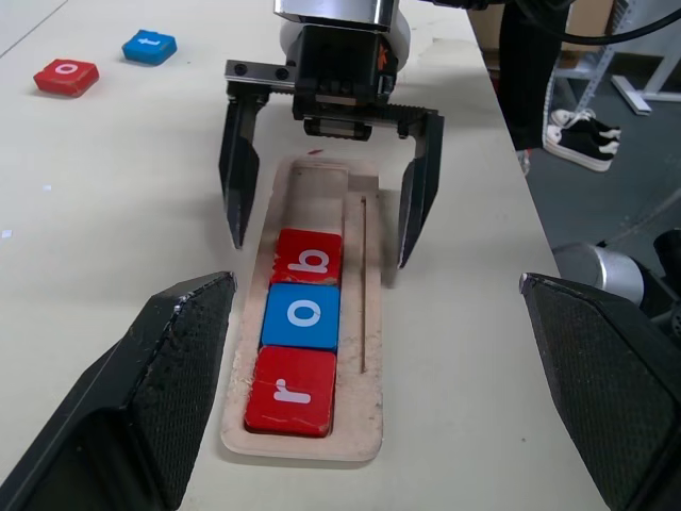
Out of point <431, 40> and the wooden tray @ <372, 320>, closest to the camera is the wooden tray @ <372, 320>.
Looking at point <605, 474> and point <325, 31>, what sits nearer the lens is point <605, 474>.
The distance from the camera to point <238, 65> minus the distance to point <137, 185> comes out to -2 inches.
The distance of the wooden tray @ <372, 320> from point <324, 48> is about 5 inches.
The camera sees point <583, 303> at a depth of 3 inches.
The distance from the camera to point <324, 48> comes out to 7 inches.
